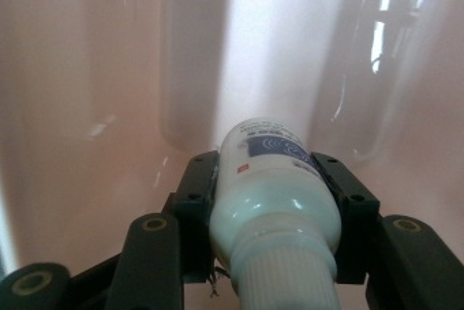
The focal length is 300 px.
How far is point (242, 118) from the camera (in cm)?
18.1
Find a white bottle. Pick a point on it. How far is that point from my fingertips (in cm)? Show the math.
Where the fingertips would meet: at (256, 186), depth ≈ 11.2 cm
White bottle: at (274, 226), depth ≈ 6.6 cm
Ahead = object depth - fingertip depth = 6.6 - 11.2 = -4.6 cm
Right of the fingertips ≈ 0.0 cm
Down from the fingertips ≈ 0.5 cm
Straight-line distance = sqrt(ahead^2 + right^2 + down^2) = sqrt((-4.6)^2 + 0.0^2 + 0.5^2) = 4.6 cm
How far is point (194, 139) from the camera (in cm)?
18.7
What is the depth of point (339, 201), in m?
0.081
